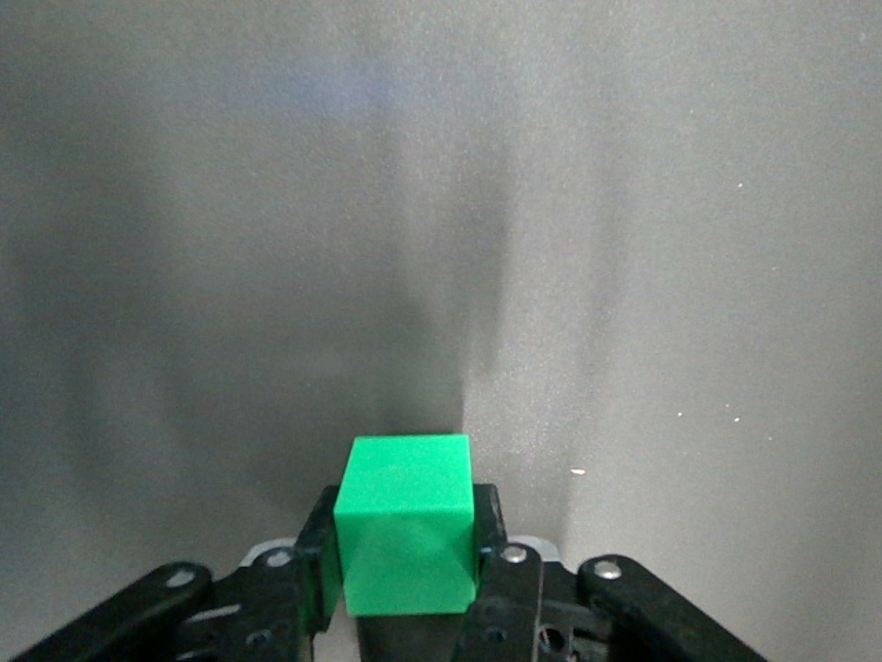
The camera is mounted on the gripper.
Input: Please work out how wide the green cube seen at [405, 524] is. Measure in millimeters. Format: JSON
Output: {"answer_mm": 35}
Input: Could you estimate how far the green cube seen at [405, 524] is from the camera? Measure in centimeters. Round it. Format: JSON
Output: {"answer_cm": 14}
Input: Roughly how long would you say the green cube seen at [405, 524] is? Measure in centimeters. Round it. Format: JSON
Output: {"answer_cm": 5}
